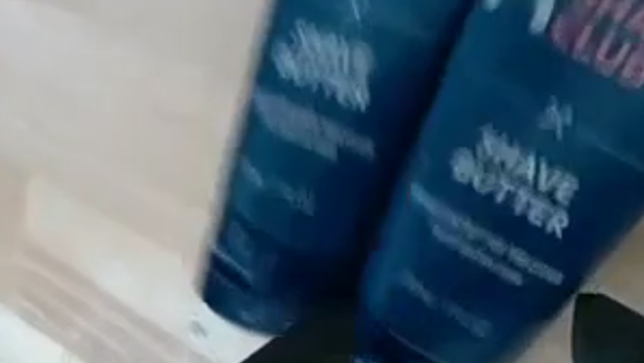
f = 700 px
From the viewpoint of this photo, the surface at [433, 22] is 87 mm away.
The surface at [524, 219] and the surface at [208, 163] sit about 88 mm from each other.
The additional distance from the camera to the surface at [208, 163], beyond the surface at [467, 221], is 68 mm.
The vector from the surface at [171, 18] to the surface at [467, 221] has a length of 93 mm.
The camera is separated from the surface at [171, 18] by 158 mm.
